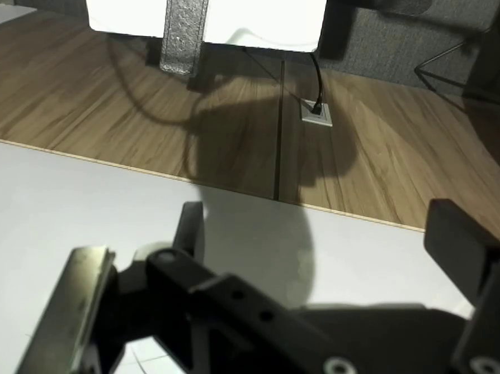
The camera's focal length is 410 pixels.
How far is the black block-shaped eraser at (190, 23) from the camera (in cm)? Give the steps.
True size ≈ 5.0 cm
Edge pixels: (165, 21), (204, 25)
Apparent size = √((204 − 165)² + (25 − 21)²) = 39 px
Distance from the camera = focal length × true size / apparent size = 410 × 5.0 / 39 = 52.6 cm
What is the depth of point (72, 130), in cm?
83.6
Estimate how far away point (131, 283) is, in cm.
11.3
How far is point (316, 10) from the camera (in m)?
0.493
